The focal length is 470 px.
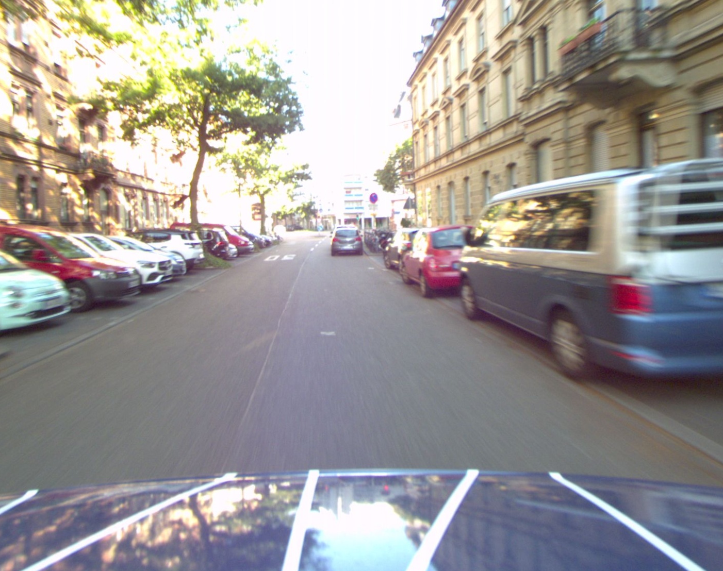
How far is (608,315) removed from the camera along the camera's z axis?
13.3ft

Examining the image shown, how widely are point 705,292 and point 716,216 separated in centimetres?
58

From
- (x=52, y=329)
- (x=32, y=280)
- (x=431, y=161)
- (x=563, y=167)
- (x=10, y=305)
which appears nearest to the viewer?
(x=10, y=305)

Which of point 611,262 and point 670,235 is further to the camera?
point 611,262

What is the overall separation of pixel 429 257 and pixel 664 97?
6.45 metres

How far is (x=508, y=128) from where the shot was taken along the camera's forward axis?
19.0 m

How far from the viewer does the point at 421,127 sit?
109 feet

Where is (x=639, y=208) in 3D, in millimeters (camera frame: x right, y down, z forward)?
(2162, -637, 3918)

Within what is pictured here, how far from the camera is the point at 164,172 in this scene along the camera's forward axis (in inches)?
1425

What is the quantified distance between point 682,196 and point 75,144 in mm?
25549

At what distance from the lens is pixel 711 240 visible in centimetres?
388

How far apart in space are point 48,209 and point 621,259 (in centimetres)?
2237

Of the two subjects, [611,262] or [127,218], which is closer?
[611,262]

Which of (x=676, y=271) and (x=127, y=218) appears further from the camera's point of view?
(x=127, y=218)

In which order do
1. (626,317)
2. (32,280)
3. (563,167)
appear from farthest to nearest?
(563,167) > (32,280) > (626,317)

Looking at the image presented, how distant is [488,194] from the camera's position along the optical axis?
22622mm

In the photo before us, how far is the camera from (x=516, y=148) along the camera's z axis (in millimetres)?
18520

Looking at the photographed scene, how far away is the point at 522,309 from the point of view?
18.1 feet

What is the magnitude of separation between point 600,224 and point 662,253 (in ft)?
2.02

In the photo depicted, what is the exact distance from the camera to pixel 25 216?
17.9 meters

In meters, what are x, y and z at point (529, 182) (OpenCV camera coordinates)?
(5.91, -3.82, 17.34)

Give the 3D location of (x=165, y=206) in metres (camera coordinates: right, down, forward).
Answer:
(-15.91, -6.42, 35.74)

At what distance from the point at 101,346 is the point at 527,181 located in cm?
1518
